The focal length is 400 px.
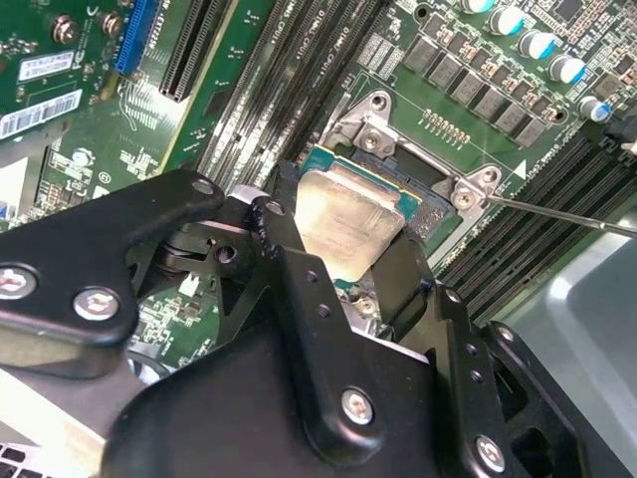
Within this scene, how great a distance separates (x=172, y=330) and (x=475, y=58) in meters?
0.195

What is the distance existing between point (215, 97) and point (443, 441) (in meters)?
0.119

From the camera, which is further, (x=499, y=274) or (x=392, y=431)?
(x=499, y=274)

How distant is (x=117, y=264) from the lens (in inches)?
2.70

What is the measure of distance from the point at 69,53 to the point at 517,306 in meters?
0.209

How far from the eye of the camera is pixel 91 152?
164mm

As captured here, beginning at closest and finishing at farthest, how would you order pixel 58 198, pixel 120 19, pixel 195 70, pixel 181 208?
pixel 181 208 < pixel 120 19 < pixel 195 70 < pixel 58 198

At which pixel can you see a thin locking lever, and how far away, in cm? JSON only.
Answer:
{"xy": [562, 215], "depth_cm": 12.8}

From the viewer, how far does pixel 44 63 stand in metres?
0.098

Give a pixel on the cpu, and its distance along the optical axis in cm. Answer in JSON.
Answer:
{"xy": [350, 222], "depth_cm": 14.4}

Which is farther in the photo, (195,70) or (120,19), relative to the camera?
(195,70)

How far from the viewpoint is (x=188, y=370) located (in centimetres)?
6.2

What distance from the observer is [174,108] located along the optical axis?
0.501 ft

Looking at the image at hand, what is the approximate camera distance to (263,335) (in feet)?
0.244

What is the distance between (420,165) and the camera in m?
0.160

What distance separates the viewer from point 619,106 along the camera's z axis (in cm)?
14.5

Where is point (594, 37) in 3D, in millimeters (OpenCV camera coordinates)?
(95, -68, 134)

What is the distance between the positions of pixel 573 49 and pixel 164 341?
23.2 cm

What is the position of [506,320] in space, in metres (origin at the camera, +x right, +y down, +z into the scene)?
(0.097, 0.042, 0.201)
